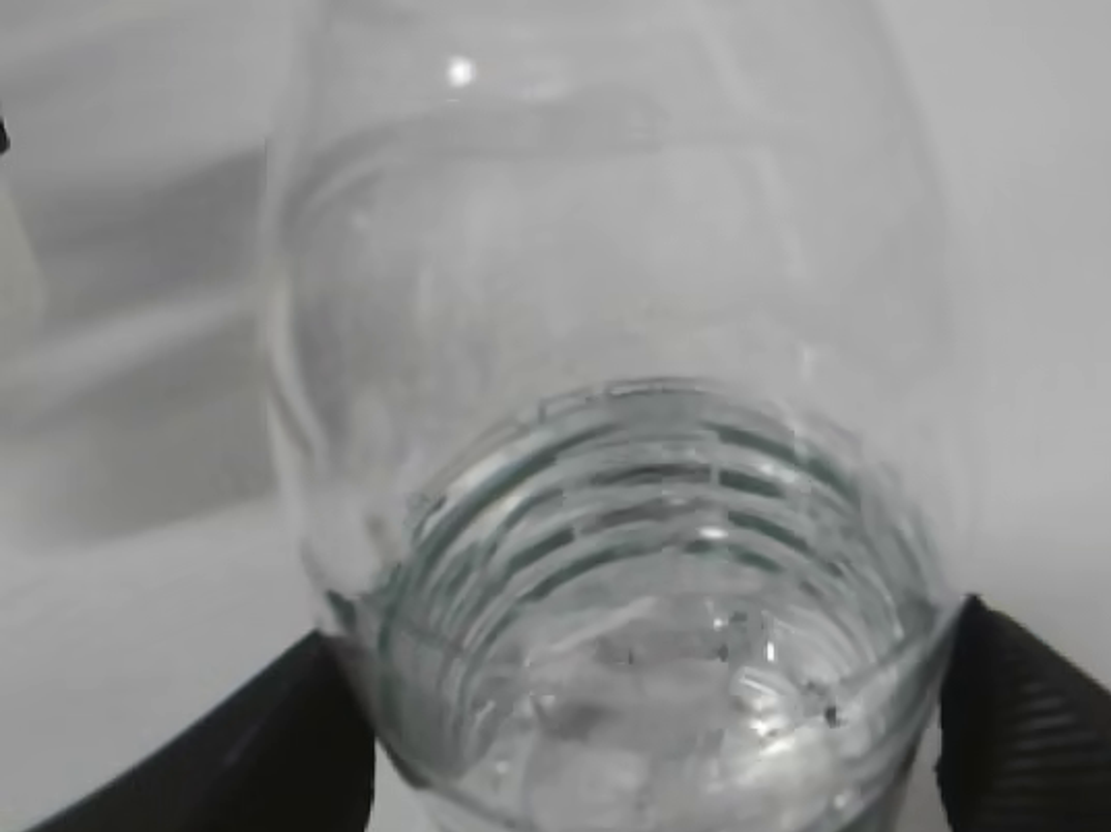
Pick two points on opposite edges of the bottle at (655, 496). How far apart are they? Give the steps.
True span ≈ 14.8 cm
Edge pixels: (290, 496), (958, 496)
Span in pixels = 958 - 290 = 668 px
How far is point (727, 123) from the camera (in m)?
0.324
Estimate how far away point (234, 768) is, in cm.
8.5
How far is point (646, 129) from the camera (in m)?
0.324
